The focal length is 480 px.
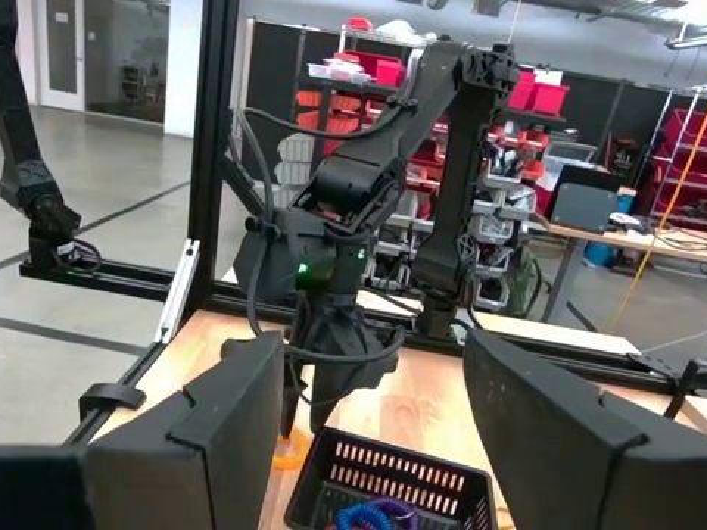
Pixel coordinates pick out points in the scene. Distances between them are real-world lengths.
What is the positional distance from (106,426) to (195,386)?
455 millimetres

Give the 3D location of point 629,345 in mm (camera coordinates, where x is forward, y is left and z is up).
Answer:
(834, -468, -137)

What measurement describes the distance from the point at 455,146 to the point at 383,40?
313.4cm

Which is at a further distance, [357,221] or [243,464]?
[357,221]

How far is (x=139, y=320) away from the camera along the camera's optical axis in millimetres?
2193

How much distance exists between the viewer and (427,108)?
18.84 inches

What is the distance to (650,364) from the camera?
0.759 meters

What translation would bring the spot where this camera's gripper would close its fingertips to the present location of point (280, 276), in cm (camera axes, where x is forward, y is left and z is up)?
(26.2, 6.2, 1.0)

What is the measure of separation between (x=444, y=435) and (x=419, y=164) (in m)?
1.869

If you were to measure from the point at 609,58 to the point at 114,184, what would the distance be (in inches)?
174.10

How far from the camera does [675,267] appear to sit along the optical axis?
13.872ft

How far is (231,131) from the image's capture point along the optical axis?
62.2 centimetres

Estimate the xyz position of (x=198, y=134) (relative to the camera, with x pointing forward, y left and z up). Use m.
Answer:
(0.611, 0.203, 0.170)

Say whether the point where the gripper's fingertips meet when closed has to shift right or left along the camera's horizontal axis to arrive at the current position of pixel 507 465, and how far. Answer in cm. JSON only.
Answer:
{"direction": "right", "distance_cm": 2.3}

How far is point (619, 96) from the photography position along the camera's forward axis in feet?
13.879

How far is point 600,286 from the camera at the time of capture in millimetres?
3579

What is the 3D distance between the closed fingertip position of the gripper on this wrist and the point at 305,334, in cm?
34.4

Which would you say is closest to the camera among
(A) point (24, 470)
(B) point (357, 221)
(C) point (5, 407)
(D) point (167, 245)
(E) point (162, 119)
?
(A) point (24, 470)

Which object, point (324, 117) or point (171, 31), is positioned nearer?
point (324, 117)

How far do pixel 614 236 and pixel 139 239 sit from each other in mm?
2633

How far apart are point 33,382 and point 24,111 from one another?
1.411 metres

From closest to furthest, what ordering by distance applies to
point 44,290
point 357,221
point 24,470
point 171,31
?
point 24,470 → point 357,221 → point 44,290 → point 171,31

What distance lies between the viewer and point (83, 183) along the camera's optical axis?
3.656m

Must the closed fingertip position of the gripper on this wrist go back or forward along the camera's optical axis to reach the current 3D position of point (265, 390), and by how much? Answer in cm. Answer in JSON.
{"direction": "back", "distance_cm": 2.5}

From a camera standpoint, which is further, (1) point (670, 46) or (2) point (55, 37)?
(2) point (55, 37)

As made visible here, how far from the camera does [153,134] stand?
17.210 feet

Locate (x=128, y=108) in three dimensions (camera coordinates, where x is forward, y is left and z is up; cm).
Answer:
(507.3, 246.1, 171.6)
